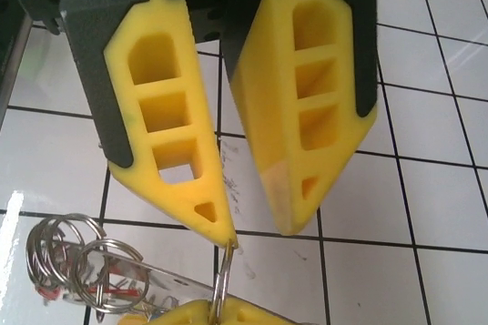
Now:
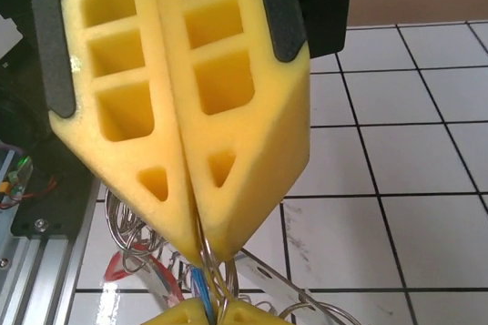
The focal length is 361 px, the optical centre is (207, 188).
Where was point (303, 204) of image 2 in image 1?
[240, 144]
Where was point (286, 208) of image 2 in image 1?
[223, 146]
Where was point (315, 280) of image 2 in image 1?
[242, 222]
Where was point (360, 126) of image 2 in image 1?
hidden
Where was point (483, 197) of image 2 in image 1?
[400, 160]
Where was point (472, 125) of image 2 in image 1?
[405, 90]
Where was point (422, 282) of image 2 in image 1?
[336, 233]
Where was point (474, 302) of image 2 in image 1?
[374, 254]
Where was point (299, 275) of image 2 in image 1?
hidden
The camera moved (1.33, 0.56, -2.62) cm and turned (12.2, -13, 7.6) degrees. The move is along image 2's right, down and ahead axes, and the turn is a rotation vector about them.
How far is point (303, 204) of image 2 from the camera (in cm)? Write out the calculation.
Match in image 1: (240, 144)
Lens distortion: small
Without the rotation = (240, 144) rotated by (-12.2, 13, -7.6) degrees = (324, 211)
Shift in x = 324 − 303 = 21 px
Pixels from centre = 324 − 207 = 117 px
Depth = (focal length × move right − pixels from centre × move ahead) ÷ shift = (361 × 1.33 − 117 × (-2.62)) ÷ 21 = (480.13 − (-306.54)) ÷ 21 = 786.67 ÷ 21 = 37.5 cm
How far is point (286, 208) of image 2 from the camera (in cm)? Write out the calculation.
Match in image 1: (223, 146)
Lens distortion: small
Without the rotation = (223, 146) rotated by (-12.2, 13, -7.6) degrees = (306, 216)
Shift in x = 306 − 286 = 20 px
Pixels from centre = 306 − 207 = 99 px
Depth = (focal length × move right − pixels from centre × move ahead) ÷ shift = (361 × 1.33 − 99 × (-2.62)) ÷ 20 = (480.13 − (-259.38)) ÷ 20 = 739.51 ÷ 20 = 37.0 cm
